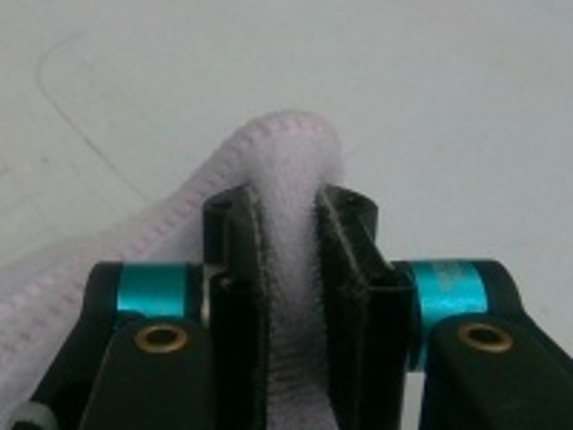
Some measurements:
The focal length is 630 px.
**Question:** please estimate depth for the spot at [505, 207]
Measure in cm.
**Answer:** 22.2 cm

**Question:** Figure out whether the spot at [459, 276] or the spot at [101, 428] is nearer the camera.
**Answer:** The spot at [101, 428]

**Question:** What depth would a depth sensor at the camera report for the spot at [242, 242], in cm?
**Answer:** 9.0 cm

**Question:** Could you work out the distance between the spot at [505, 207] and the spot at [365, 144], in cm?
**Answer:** 5.5 cm

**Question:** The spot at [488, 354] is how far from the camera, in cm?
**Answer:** 7.0 cm

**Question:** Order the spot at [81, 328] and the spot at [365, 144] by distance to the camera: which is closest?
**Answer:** The spot at [81, 328]

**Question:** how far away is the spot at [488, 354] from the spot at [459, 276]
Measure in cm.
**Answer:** 1.6 cm

